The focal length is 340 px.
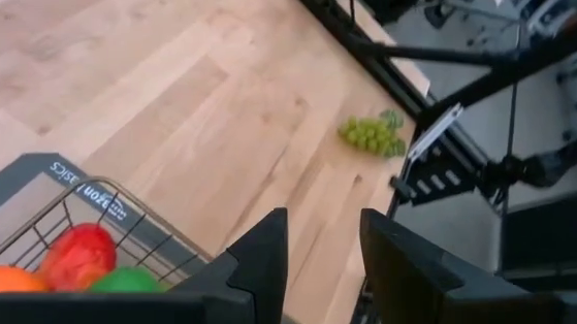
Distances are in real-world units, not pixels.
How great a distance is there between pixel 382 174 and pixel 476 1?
845mm

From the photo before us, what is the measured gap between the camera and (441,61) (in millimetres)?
667

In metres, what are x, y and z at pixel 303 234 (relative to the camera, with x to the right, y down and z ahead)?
(0.024, 0.110, 0.505)

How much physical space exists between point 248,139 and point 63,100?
9.33 inches

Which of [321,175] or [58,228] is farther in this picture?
[321,175]

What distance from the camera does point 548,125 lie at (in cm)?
386.8

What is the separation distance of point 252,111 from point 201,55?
4.52 inches

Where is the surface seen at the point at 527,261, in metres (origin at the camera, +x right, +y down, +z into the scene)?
(1.566, 0.652, 2.131)

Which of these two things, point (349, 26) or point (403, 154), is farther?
point (349, 26)

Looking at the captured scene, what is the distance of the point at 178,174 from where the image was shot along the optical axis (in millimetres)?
432

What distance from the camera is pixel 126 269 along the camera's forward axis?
0.255 metres

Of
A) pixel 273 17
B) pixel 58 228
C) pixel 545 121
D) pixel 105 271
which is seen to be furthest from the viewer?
pixel 545 121

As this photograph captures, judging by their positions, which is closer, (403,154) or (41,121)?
(41,121)

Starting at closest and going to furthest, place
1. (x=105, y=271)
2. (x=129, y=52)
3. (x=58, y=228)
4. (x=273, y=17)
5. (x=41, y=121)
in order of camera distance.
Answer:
(x=105, y=271)
(x=58, y=228)
(x=41, y=121)
(x=129, y=52)
(x=273, y=17)

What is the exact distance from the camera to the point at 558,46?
0.549m

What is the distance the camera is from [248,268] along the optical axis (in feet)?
0.217

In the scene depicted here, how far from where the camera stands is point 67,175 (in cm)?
36.4

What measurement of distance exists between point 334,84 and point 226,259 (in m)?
0.633

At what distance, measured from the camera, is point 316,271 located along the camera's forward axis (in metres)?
0.494

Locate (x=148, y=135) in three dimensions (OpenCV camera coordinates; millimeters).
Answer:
(-179, -33, 429)

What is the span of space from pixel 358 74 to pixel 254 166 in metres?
0.359

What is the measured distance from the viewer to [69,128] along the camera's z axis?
1.254 feet

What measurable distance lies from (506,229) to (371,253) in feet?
9.373
